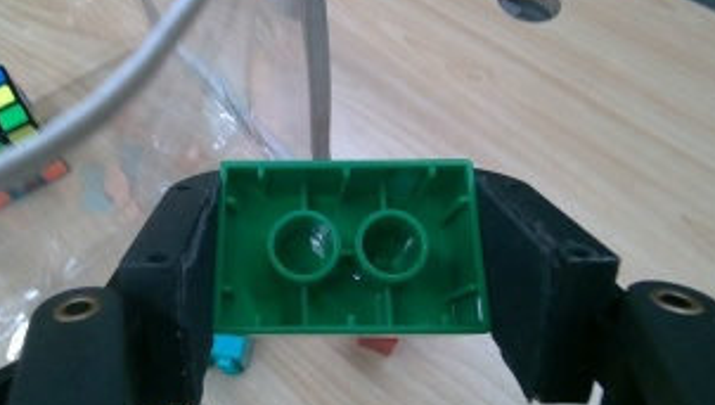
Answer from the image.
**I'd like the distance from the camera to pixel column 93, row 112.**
Roughly 11.0 cm.

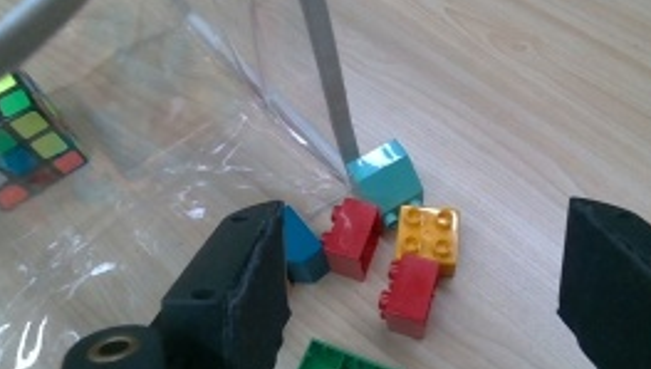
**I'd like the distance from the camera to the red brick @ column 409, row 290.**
Roughly 24.8 cm.

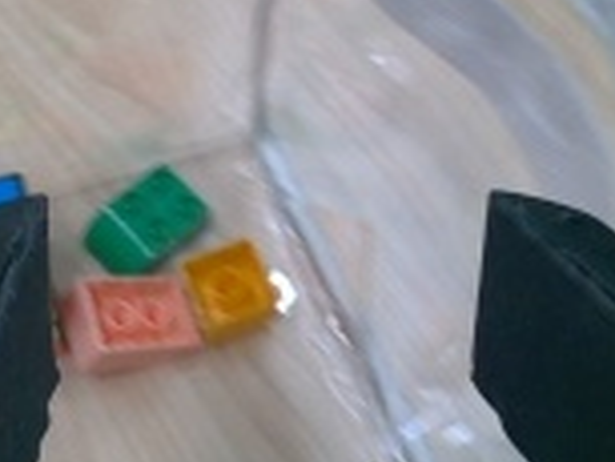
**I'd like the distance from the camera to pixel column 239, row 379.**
Roughly 35.5 cm.

